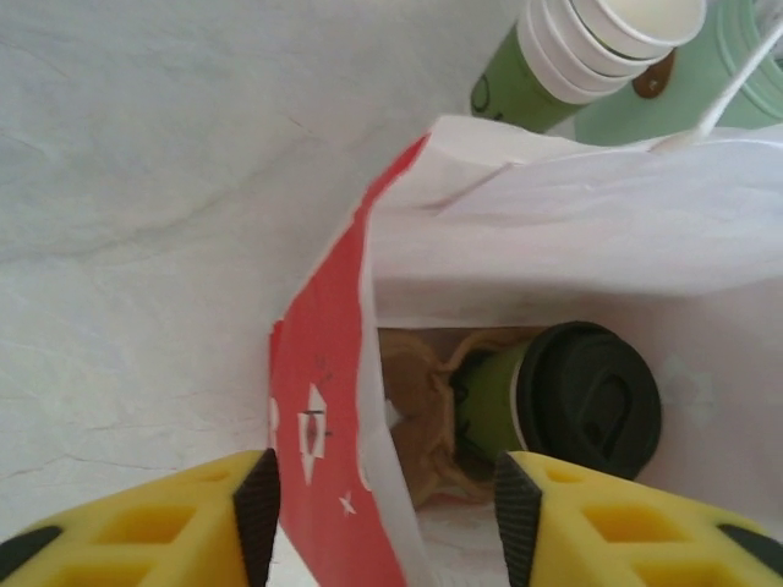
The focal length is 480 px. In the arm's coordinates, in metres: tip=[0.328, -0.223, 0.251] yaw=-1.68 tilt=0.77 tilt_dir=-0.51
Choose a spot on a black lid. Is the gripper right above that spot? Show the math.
Black lid: pixel (575, 398)
Where the gripper would land: (263, 434)
Gap right in the picture: about 0.131 m
Gap up in the picture: about 0.017 m
Picture right, in the arm's axes = (cos(yaw), sin(yaw)) = (cos(-1.68), sin(-1.68)) = (-0.109, -0.994)
Picture up, in the arm's axes = (-sin(yaw), cos(yaw)) = (0.994, -0.109)
Move = gap right * picture right + gap up * picture up = 0.131 * (-0.109, -0.994) + 0.017 * (0.994, -0.109) = (0.003, -0.132) m
Goal = tip + move = (0.328, -0.223) + (0.003, -0.132) = (0.331, -0.355) m
Length of the move = sqrt(0.003^2 + (-0.132)^2) = 0.132 m
Lined up (within 0.02 m)? 0.132 >= 0.02, so no
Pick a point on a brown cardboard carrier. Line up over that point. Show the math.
Brown cardboard carrier: pixel (422, 404)
Where the gripper would land: (263, 434)
Gap right in the picture: about 0.089 m
Gap up in the picture: about 0.017 m
Picture right, in the arm's axes = (cos(yaw), sin(yaw)) = (cos(-1.68), sin(-1.68)) = (-0.109, -0.994)
Picture up, in the arm's axes = (-sin(yaw), cos(yaw)) = (0.994, -0.109)
Move = gap right * picture right + gap up * picture up = 0.089 * (-0.109, -0.994) + 0.017 * (0.994, -0.109) = (0.007, -0.090) m
Goal = tip + move = (0.328, -0.223) + (0.007, -0.090) = (0.335, -0.313) m
Length of the move = sqrt(0.007^2 + (-0.090)^2) = 0.090 m
Lined up before the move (within 0.02 m)? 0.090 >= 0.02, so no
